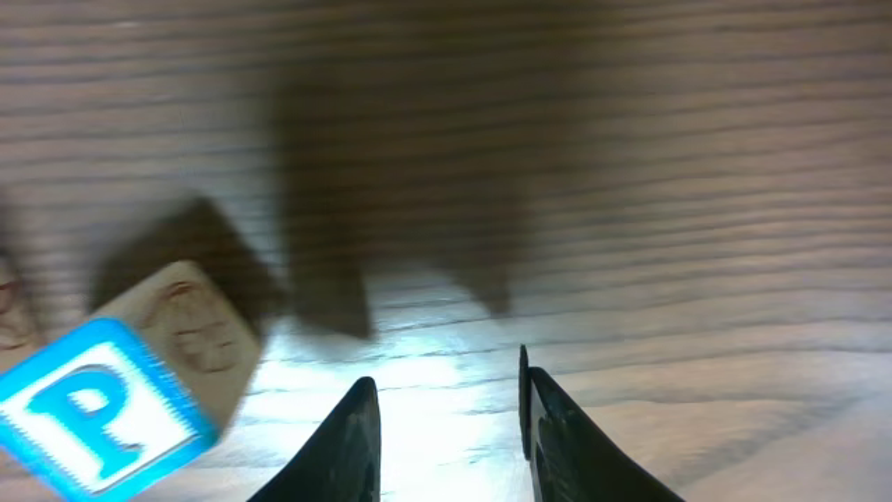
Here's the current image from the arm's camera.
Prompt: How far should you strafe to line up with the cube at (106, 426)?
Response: Something like 2.2 in to the left.

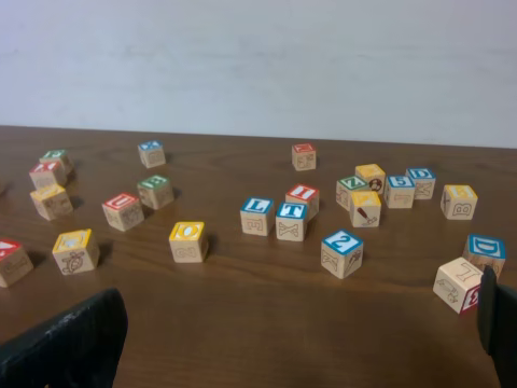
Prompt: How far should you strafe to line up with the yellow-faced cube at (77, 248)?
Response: Something like 8.4 in to the left.

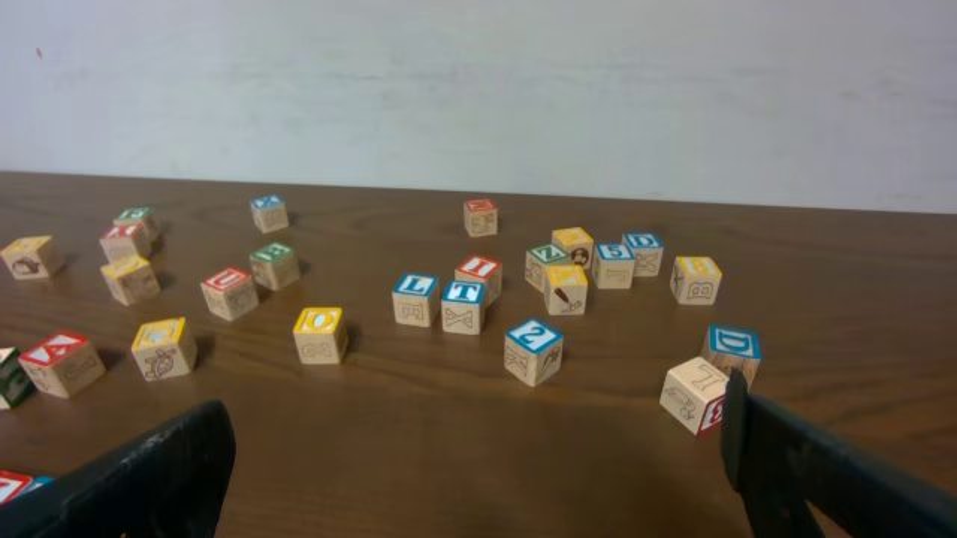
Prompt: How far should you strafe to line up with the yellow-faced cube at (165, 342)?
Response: Something like 8.4 in to the left.

